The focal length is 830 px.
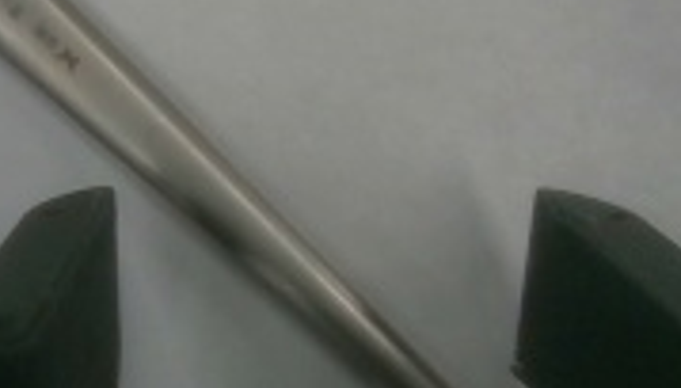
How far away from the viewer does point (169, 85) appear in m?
0.121

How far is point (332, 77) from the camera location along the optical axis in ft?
0.403

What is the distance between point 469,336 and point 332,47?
4.7 cm

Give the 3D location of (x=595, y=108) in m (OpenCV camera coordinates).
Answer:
(0.037, -0.012, 0.125)

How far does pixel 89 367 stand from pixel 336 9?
6.5 centimetres

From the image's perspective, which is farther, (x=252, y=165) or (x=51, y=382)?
(x=252, y=165)

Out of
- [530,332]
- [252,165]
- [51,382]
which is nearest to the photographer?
[51,382]

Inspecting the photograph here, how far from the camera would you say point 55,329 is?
70 mm

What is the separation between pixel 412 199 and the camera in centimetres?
12.4

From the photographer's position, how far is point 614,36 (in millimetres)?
125

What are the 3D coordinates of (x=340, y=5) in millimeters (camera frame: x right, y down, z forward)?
(0, -28, 122)

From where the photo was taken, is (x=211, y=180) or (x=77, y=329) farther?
(x=211, y=180)

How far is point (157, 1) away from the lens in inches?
4.74

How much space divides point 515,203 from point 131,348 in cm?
6.1

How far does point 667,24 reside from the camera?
12.5 centimetres

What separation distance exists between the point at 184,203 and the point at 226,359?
24mm

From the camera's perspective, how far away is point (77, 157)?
12.1cm

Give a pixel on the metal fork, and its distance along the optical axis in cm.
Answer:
(203, 165), 12.1 cm
